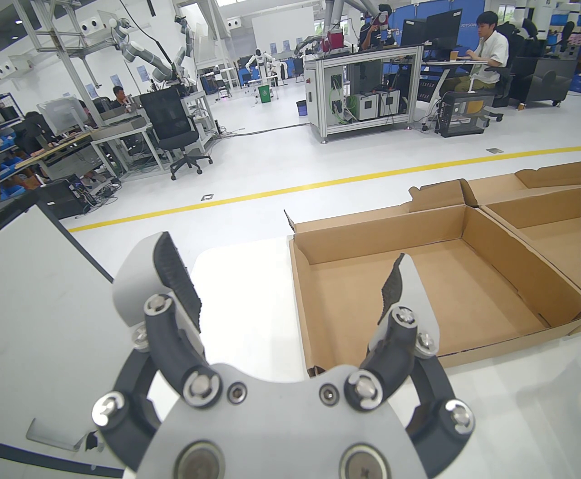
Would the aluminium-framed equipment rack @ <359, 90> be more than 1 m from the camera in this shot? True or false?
true
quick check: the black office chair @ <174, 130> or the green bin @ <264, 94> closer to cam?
the black office chair
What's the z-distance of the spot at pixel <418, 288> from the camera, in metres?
0.096 m
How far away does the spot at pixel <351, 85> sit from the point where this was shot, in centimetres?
279.9 cm
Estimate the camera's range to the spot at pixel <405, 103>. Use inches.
109.3 in
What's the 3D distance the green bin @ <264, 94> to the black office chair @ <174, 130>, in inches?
140.8 in
